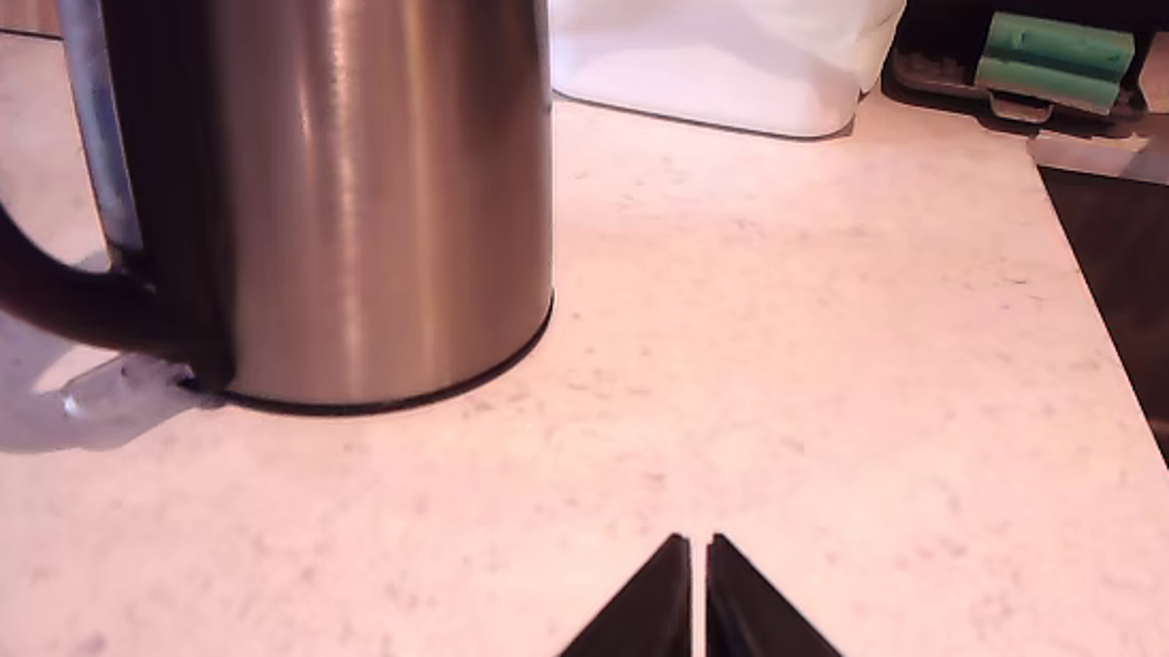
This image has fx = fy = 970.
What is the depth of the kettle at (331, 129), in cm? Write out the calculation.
True span ≈ 14.6 cm
Opposite edges: (79, 129), (551, 129)
Span in pixels = 551 - 79 = 472 px
Distance = focal length * true span / span in pixels = 970 * 14.6 / 472 = 30.0 cm
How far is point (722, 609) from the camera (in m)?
0.11
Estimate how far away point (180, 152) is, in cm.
27.7
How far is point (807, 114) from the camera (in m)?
0.59
